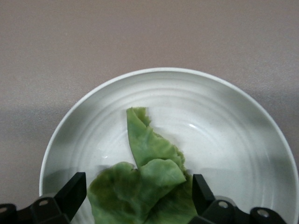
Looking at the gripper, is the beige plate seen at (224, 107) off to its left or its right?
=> I'd say right.
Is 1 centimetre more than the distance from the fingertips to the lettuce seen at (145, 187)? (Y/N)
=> N
